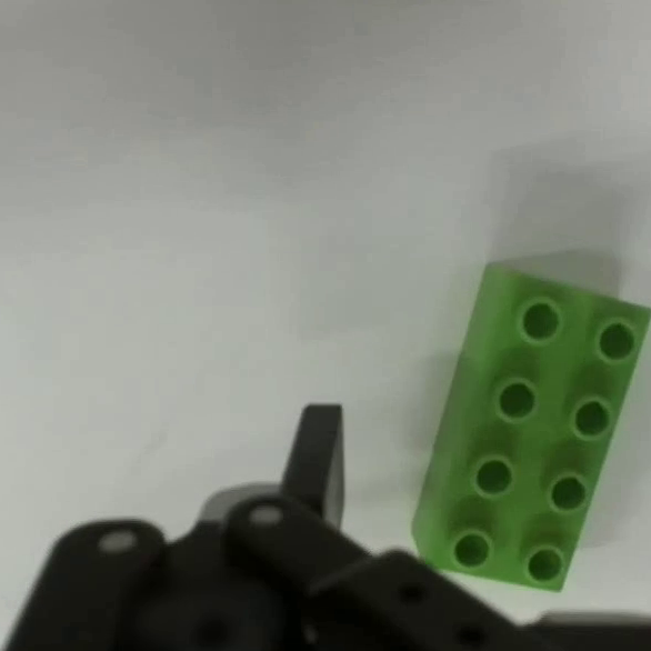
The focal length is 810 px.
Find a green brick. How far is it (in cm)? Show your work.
Location: (527, 437)
Edge pixels: (484, 577), (570, 283)
Span in the image = √((570 - 484)² + (577 - 283)²) = 306 px
Actual span ≈ 6.8 cm
Depth = focal length × actual span / span in the image = 810 × 6.8 / 306 = 18.0 cm
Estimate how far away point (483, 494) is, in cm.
17.9
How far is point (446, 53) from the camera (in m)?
0.177
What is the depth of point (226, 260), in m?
0.180
